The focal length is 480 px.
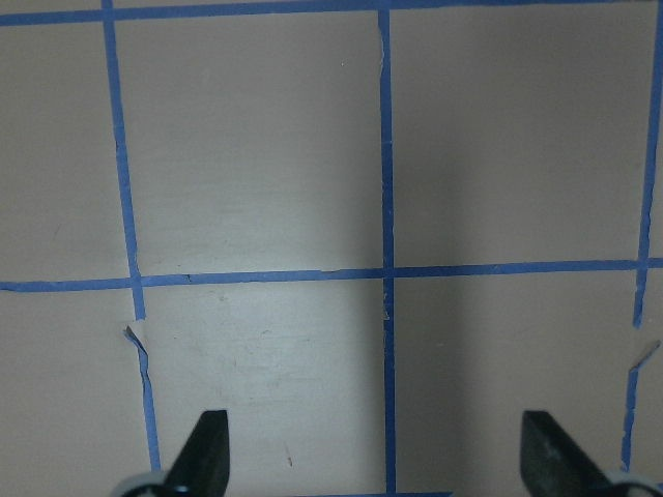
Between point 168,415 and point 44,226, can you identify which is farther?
point 168,415

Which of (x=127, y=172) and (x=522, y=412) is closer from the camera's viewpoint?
(x=127, y=172)

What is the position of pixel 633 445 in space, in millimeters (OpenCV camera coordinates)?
(308, 201, 493)

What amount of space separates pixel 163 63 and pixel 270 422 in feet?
1.175

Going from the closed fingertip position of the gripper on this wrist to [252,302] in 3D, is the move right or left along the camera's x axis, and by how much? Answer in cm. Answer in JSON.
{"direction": "left", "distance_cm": 9.2}

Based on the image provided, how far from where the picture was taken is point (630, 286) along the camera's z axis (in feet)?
1.518

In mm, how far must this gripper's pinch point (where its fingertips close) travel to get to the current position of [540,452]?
53

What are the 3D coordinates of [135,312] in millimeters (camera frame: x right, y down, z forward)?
(-194, 60, 468)

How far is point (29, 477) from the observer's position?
50.0 centimetres

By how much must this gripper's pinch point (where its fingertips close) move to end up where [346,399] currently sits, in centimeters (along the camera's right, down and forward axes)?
(0.0, 9.2, 32.3)

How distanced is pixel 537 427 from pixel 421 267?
0.327 metres

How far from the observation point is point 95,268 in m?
0.460

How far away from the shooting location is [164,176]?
0.445m

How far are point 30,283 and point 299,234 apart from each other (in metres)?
0.265

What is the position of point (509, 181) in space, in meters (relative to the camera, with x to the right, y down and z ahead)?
(0.162, -0.064, 0.445)

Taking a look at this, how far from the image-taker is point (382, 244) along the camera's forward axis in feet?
1.493

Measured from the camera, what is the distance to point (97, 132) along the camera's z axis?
0.437m

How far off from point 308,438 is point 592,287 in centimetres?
31.8

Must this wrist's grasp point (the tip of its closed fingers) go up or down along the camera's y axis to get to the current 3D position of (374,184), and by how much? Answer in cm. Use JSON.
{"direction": "up", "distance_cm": 11.8}

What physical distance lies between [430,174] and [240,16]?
0.717ft

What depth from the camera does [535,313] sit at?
0.467 meters

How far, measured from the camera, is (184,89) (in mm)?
430

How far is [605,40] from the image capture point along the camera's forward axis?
42.3cm

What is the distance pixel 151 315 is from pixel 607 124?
463mm
